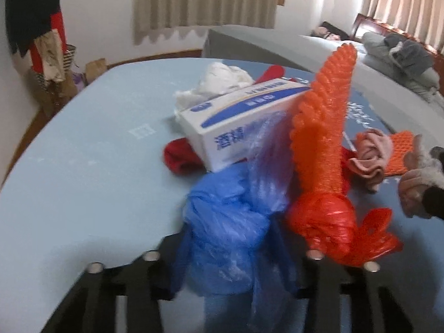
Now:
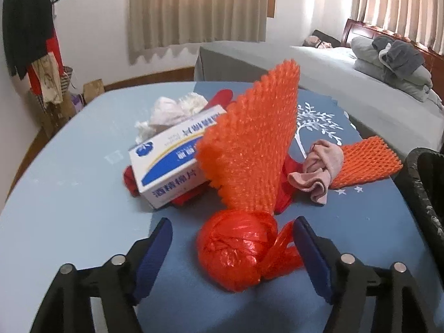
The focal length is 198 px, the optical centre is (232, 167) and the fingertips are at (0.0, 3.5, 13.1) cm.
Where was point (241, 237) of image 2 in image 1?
[336, 224]
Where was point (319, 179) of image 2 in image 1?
[380, 167]
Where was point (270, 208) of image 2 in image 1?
[340, 193]
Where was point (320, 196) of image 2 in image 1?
[376, 183]
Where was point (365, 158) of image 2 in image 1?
[400, 150]
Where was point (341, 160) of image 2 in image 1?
[389, 149]
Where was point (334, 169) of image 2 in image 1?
[387, 158]
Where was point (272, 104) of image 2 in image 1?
[339, 87]
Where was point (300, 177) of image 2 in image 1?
[359, 163]
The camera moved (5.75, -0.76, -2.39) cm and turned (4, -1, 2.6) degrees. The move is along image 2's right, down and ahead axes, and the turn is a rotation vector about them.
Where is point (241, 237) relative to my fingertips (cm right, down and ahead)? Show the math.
In image 1: (336, 224)
Lens distortion: too large to triangulate
Estimated depth ≈ 11.4 cm
Right of the camera ≈ 0.5 cm
Down from the camera ≈ 4.3 cm
From the fingertips = (right, down, depth) - fingertips = (0.5, 4.3, 11.4) - (0.0, 3.5, 13.1) = (0.5, 0.8, -1.7) cm
Between the fingers? yes
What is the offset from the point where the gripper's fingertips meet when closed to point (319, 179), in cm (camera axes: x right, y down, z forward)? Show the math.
In image 1: (380, 167)
Lens distortion: too large to triangulate
Estimated depth ≈ 16.4 cm
Right of the camera ≈ 7.7 cm
Down from the camera ≈ 1.1 cm
From the fingertips = (right, down, depth) - fingertips = (7.7, 1.1, 16.4) - (0.0, 3.5, 13.1) = (7.7, -2.4, 3.3) cm
Between the fingers? no
